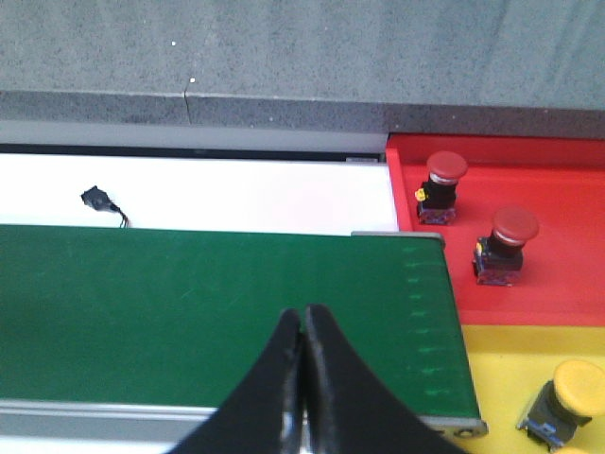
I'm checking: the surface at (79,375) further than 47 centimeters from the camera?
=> No.
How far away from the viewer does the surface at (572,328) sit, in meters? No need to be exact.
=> 0.38 meters.
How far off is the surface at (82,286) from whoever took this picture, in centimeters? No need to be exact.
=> 36 centimeters.
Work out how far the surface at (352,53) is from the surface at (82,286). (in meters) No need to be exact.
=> 0.39 meters.
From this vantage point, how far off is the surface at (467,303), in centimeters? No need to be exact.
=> 43 centimeters.
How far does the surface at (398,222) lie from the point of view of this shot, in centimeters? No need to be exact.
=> 46 centimeters.
